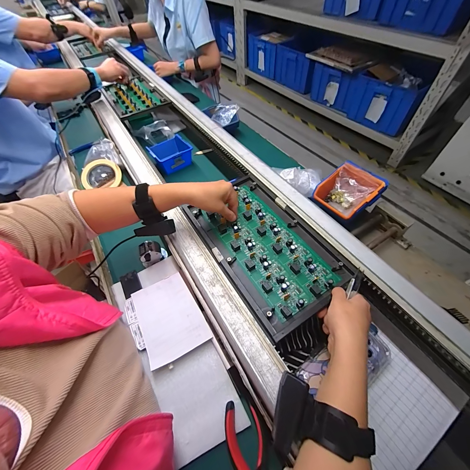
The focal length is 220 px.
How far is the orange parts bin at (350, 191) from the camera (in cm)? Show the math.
Edges: (366, 170), (329, 214)
Actual size: about 14.2 cm
Size in pixels = sqrt((366 - 329)^2 + (214 - 170)^2) = 57 px
Distance = focal length * actual size / size in pixels = 220 * 14.2 / 57 = 54.8 cm
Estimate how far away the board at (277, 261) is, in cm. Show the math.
Edges: (188, 206), (282, 339)
Actual size: about 31.9 cm
Size in pixels = sqrt((282 - 188)^2 + (339 - 206)^2) = 163 px
Distance = focal length * actual size / size in pixels = 220 * 31.9 / 163 = 43.1 cm
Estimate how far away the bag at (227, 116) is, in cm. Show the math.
Edges: (211, 118), (238, 118)
Actual size: about 10.4 cm
Size in pixels = 238 - 211 = 27 px
Distance = focal length * actual size / size in pixels = 220 * 10.4 / 27 = 84.7 cm
